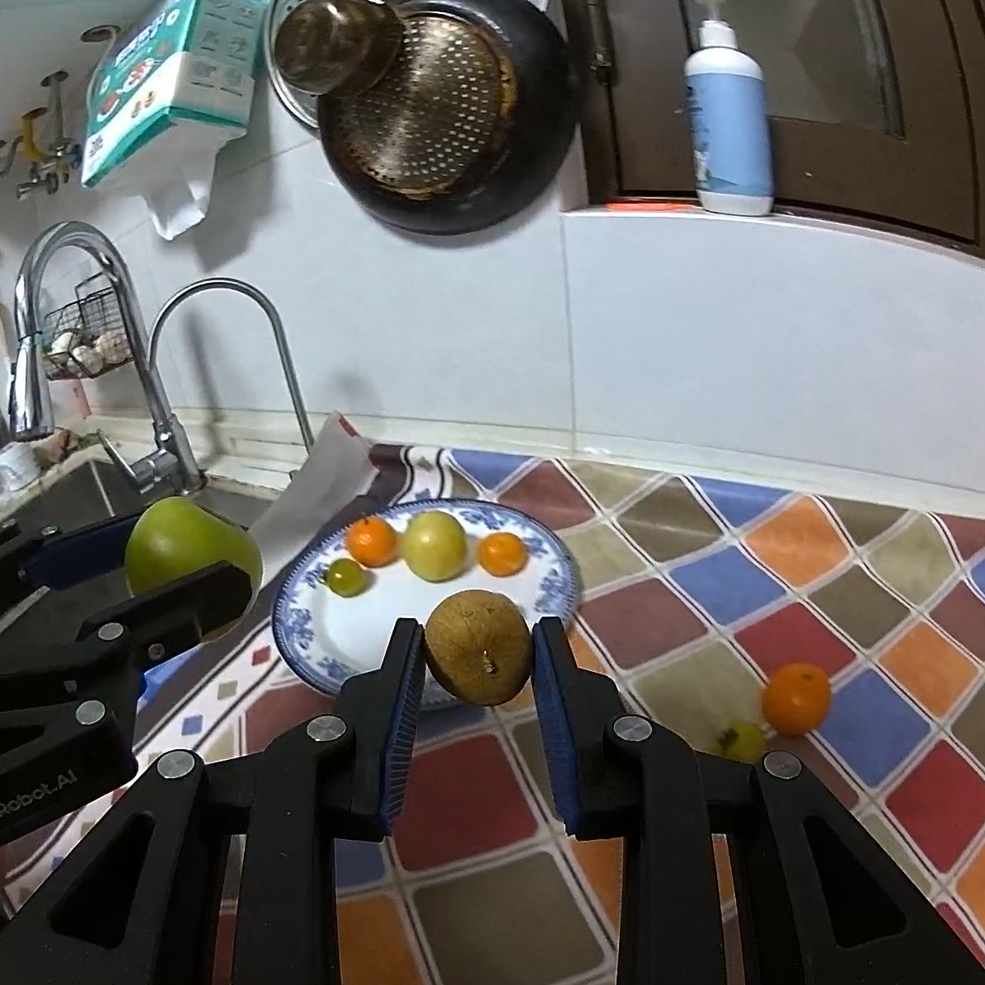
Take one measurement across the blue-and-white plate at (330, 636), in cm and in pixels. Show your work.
Physical span ~ 22.3 cm
Edge pixels: (273, 628), (558, 539)
Span in the image = sqrt((558 - 273)**2 + (628 - 539)**2) = 299 px
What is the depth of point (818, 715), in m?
0.21
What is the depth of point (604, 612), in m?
0.33
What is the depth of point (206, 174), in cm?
38.2
